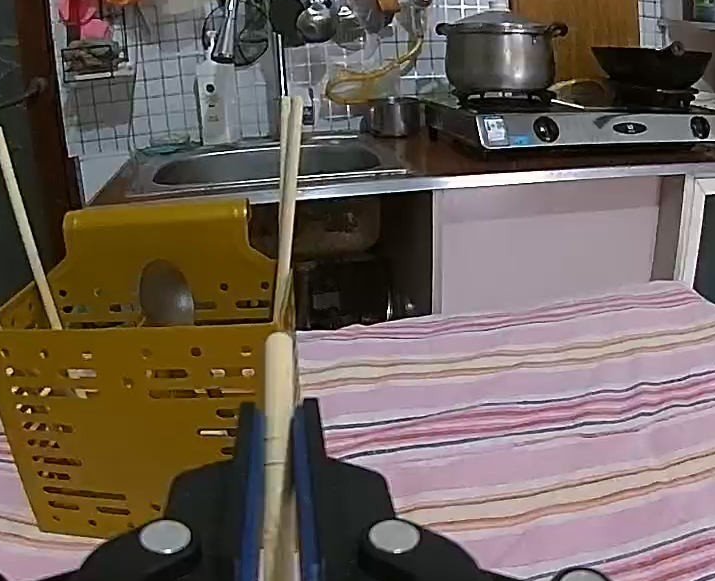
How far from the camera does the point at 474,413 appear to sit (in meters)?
0.393

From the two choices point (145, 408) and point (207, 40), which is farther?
point (207, 40)

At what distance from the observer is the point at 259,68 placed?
142.7cm

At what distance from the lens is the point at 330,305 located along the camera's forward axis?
148.9 cm

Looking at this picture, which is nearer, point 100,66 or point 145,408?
point 145,408

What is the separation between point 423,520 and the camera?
0.309m

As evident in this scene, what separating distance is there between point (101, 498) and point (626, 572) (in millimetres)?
268

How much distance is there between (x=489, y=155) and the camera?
3.816 ft

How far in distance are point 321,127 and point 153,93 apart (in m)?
0.436

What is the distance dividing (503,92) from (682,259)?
21.35 inches

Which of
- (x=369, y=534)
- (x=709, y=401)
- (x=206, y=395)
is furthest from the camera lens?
(x=709, y=401)

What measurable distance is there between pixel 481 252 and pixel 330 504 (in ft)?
3.643

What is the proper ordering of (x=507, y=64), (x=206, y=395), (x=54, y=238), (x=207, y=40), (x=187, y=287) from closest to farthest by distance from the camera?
(x=206, y=395) < (x=187, y=287) < (x=507, y=64) < (x=207, y=40) < (x=54, y=238)

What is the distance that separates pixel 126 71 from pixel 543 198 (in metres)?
0.970

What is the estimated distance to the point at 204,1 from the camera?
128.7cm

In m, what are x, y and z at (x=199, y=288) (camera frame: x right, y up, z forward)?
(-0.085, 0.001, 0.327)

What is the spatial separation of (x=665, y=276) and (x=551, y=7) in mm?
784

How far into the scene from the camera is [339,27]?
4.536 feet

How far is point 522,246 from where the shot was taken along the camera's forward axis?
1.188 meters

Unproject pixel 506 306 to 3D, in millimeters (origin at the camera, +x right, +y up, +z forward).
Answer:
(304, -34, 1233)

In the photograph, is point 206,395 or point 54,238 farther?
point 54,238

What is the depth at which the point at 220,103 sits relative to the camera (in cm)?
141.7

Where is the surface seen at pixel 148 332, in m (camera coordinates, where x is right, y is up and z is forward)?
(-0.089, -0.019, 0.254)
